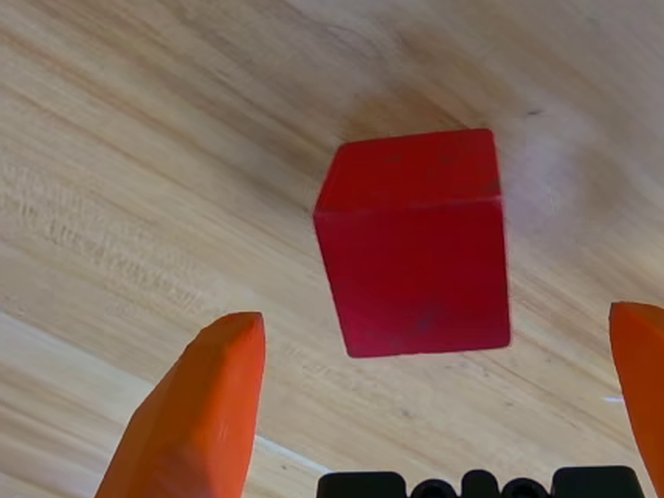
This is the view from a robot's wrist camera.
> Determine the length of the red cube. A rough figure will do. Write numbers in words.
Fifty-four millimetres
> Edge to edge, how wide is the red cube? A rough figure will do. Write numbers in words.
Thirty-eight millimetres
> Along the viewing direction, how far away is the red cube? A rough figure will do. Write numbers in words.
One hundred twenty-seven millimetres
